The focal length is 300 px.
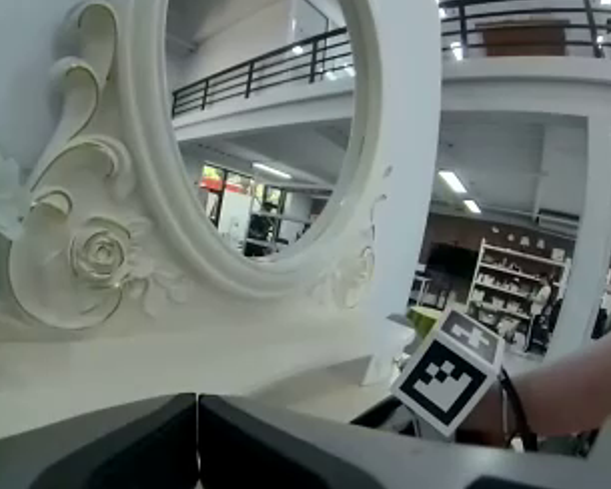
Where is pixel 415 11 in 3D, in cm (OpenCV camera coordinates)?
(38.1, -69.1, 83.2)

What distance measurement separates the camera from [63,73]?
17.5 centimetres

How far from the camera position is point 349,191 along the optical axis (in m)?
0.60

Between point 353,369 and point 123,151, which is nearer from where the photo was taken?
point 123,151

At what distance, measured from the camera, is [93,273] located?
0.22 meters

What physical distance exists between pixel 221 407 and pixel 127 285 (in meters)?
0.23

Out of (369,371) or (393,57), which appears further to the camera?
(393,57)

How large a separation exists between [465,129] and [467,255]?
415.2cm

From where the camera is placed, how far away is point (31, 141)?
0.20 meters

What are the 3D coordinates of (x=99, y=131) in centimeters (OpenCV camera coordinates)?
(-17.3, -10.4, 21.3)

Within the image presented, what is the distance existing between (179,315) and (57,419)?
0.637 feet

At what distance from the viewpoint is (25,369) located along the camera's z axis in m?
0.16

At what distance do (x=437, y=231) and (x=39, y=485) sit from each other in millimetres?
7772

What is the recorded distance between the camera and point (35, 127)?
0.20 meters

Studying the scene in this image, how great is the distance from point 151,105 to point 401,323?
1029mm

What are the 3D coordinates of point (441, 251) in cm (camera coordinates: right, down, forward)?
(312.8, 15.1, 718.4)

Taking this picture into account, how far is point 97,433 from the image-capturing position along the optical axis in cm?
6.1

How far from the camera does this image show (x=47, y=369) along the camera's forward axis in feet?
0.58

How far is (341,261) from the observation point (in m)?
0.59

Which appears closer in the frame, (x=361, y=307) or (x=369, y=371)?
(x=369, y=371)

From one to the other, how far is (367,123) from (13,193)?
2.008 feet

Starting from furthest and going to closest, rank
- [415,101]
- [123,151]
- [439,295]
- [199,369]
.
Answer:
[439,295] → [415,101] → [199,369] → [123,151]

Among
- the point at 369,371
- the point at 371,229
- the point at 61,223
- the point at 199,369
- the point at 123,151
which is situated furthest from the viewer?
the point at 371,229
